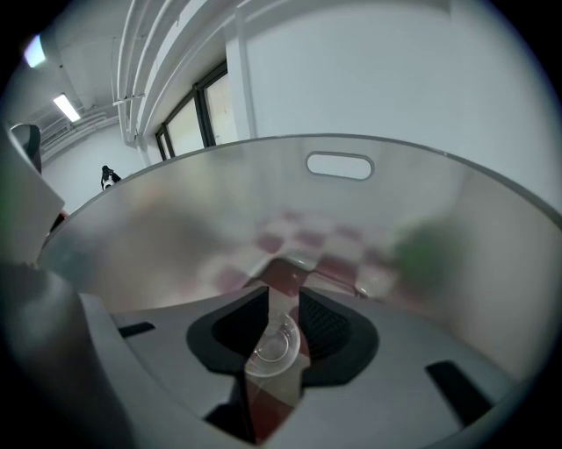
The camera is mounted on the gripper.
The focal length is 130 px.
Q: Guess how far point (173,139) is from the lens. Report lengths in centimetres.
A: Around 174.1 centimetres.
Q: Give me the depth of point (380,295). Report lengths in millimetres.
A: Maybe 187 millimetres.
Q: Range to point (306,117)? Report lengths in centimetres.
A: The camera is 46.0 centimetres from point (306,117).
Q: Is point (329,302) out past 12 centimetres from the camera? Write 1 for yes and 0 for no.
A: 0
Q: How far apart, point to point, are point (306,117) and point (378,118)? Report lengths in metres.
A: Just about 0.278 metres.
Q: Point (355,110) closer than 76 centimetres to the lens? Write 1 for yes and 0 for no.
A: 1
